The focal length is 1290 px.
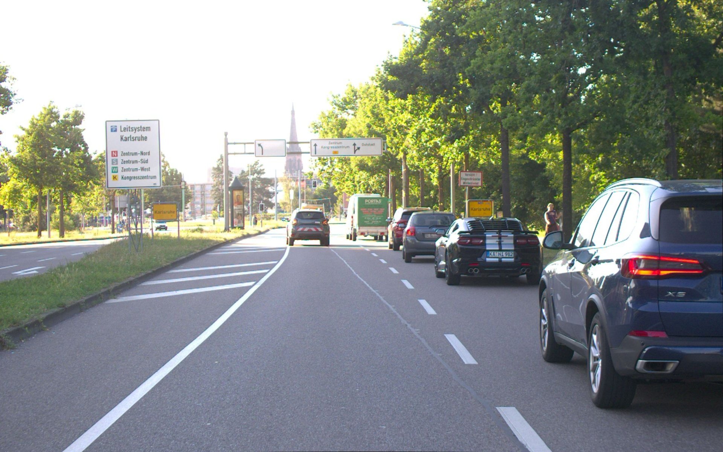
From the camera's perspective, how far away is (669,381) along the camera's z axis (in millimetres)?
8401

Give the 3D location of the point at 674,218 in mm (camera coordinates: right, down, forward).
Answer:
(2152, -19, 8789)

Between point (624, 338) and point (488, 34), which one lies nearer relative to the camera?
point (624, 338)

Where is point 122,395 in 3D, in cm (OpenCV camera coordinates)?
(-191, 139, 1039)

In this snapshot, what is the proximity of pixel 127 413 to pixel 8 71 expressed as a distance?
57.0m

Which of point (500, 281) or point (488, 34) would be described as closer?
point (500, 281)

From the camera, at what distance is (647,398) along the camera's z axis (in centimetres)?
885

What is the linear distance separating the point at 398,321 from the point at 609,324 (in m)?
7.89

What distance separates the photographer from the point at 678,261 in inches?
332

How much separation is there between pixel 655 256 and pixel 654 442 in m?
1.25

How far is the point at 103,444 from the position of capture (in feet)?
27.3

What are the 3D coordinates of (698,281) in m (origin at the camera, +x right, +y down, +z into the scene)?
(2.21, 0.39, 8.39)

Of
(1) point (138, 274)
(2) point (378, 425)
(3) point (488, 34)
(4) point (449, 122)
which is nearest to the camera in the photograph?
(2) point (378, 425)

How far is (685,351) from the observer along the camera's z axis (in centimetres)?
840

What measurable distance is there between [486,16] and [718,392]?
29.2 metres

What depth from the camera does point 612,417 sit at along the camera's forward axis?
9487mm

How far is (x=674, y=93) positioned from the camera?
82.1 feet

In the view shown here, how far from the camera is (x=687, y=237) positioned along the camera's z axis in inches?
333

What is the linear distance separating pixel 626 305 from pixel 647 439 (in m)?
0.91

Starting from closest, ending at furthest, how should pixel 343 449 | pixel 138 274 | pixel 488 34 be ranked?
1. pixel 343 449
2. pixel 138 274
3. pixel 488 34

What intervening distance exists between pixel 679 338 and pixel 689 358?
14 centimetres

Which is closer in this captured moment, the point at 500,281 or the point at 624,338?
the point at 624,338

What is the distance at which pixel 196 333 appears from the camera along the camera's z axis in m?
15.5
